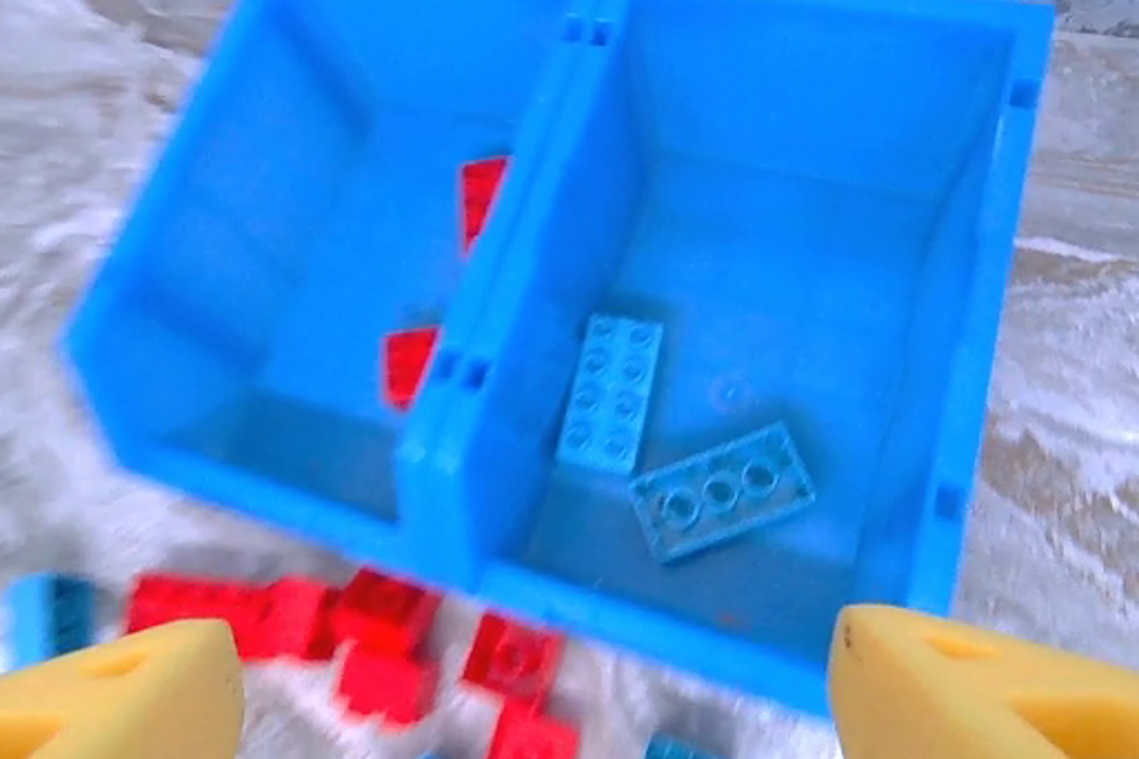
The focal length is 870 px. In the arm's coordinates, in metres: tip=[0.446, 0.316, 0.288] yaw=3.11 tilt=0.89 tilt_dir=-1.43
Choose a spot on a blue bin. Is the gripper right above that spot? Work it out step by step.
Blue bin: at (771, 167)
Going straight down, the gripper lands at: (679, 701)
Offset right in the picture ≈ 0.063 m
Offset up in the picture ≈ 0.224 m
Picture right, in the arm's axes = (cos(yaw), sin(yaw)) = (cos(3.11), sin(3.11)) = (-1.000, 0.032)
Picture up, in the arm's axes = (-sin(yaw), cos(yaw)) = (-0.032, -1.000)
Move = offset right · picture right + offset up · picture up = 0.063 · (-1.000, 0.032) + 0.224 · (-0.032, -1.000) = (-0.070, -0.222) m
Target = tip + move = (0.446, 0.316) + (-0.070, -0.222) = (0.376, 0.094) m
Length of the move = √((-0.070)² + (-0.222)²) = 0.233 m
Lined up (within 0.02 m)? 0.233 ≥ 0.02, so no
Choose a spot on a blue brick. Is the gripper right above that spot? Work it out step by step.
Blue brick: at (696, 502)
Going straight down, the gripper lands at: (679, 701)
Offset right in the picture ≈ 0.014 m
Offset up in the picture ≈ 0.070 m
Picture right, in the arm's axes = (cos(yaw), sin(yaw)) = (cos(3.11), sin(3.11)) = (-1.000, 0.032)
Picture up, in the arm's axes = (-sin(yaw), cos(yaw)) = (-0.032, -1.000)
Move = offset right · picture right + offset up · picture up = 0.014 · (-1.000, 0.032) + 0.070 · (-0.032, -1.000) = (-0.016, -0.070) m
Target = tip + move = (0.446, 0.316) + (-0.016, -0.070) = (0.430, 0.246) m
Length of the move = √((-0.016)² + (-0.070)²) = 0.072 m
Lined up (within 0.02 m)? 0.072 ≥ 0.02, so no
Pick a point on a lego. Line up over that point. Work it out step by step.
Lego: at (513, 658)
Going straight down, the gripper lands at: (679, 701)
Offset right in the picture ≈ -0.061 m
Offset up in the picture ≈ 0.017 m
Picture right, in the arm's axes = (cos(yaw), sin(yaw)) = (cos(3.11), sin(3.11)) = (-1.000, 0.032)
Picture up, in the arm's axes = (-sin(yaw), cos(yaw)) = (-0.032, -1.000)
Move = offset right · picture right + offset up · picture up = -0.061 · (-1.000, 0.032) + 0.017 · (-0.032, -1.000) = (0.060, -0.019) m
Target = tip + move = (0.446, 0.316) + (0.060, -0.019) = (0.506, 0.297) m
Length of the move = √(0.060² + (-0.019)²) = 0.063 m
Lined up already (within 0.02 m)? 0.063 ≥ 0.02, so no
